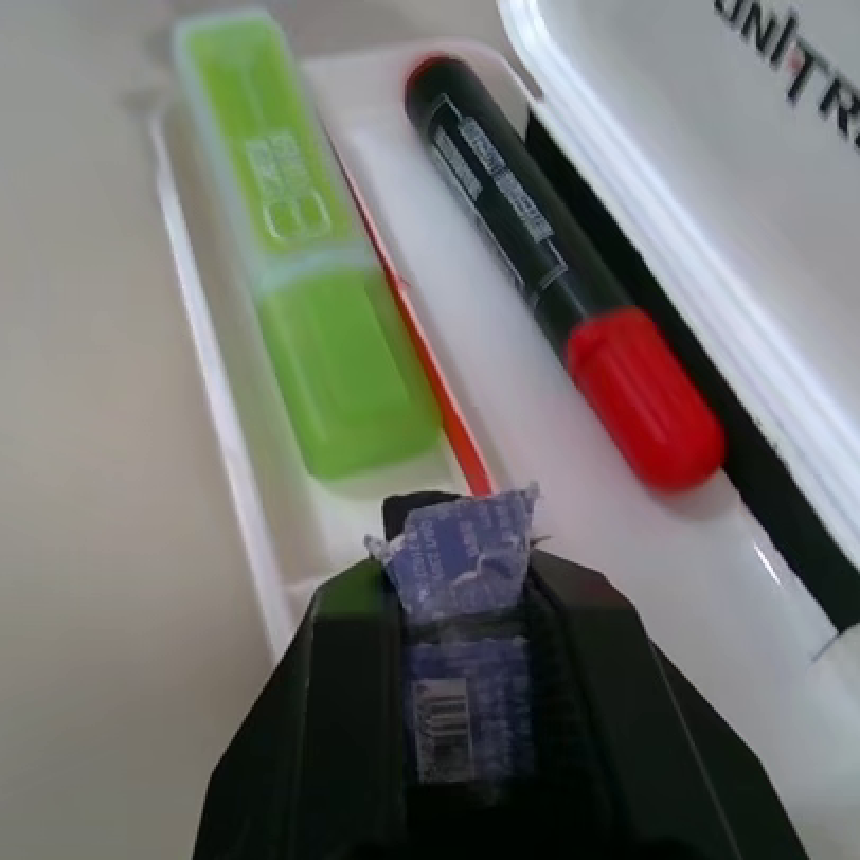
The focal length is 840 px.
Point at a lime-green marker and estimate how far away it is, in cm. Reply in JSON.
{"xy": [348, 375], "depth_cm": 14.8}
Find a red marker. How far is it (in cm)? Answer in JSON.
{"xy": [621, 365], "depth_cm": 15.3}
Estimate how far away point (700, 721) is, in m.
0.07
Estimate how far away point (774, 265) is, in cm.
14.7
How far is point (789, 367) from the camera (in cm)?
14.7
